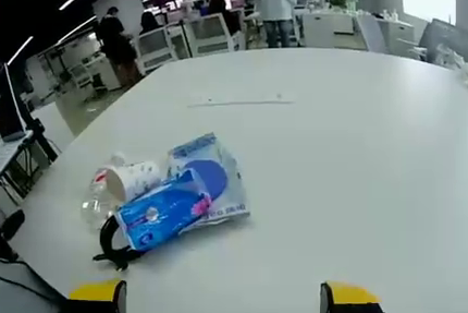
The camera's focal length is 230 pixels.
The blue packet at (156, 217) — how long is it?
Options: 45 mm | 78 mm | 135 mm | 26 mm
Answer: 135 mm
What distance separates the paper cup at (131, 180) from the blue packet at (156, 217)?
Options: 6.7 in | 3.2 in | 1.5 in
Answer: 3.2 in
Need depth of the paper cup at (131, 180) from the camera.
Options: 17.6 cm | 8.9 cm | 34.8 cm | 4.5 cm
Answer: 34.8 cm
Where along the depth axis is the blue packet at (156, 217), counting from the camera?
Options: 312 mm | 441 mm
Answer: 312 mm
